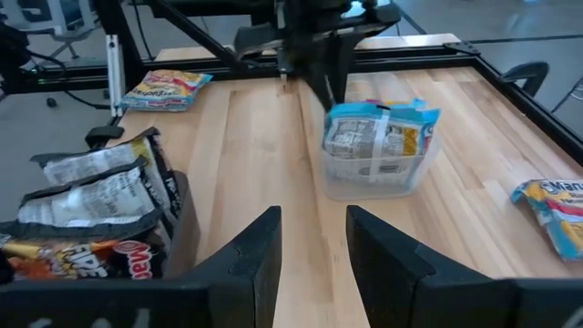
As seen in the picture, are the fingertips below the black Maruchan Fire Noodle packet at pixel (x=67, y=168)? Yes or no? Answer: Yes.
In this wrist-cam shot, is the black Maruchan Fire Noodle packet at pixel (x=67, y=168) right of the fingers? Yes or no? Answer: No.
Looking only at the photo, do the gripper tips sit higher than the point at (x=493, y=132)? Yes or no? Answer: No.
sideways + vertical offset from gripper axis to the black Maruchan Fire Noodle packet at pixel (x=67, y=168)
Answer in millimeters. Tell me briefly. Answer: Shift 226mm left and 45mm down.
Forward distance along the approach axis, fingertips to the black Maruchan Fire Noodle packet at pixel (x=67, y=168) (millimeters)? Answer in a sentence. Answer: Only counting the approach direction, the black Maruchan Fire Noodle packet at pixel (x=67, y=168) is forward of the fingertip plane by 169mm.
